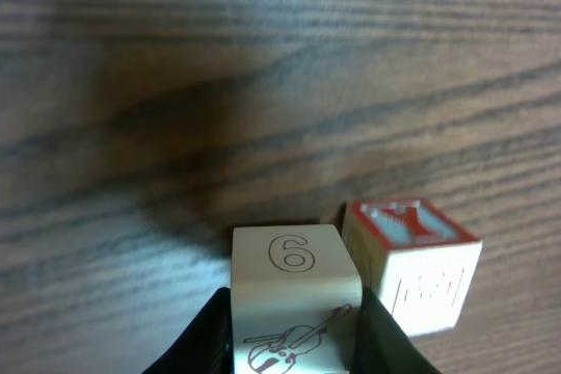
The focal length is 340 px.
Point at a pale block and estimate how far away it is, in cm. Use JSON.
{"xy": [297, 290], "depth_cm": 8.0}
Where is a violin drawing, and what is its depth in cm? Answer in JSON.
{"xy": [271, 357], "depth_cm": 8.5}
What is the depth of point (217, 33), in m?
0.082
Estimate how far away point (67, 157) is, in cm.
8.5
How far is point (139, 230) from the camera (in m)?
0.098
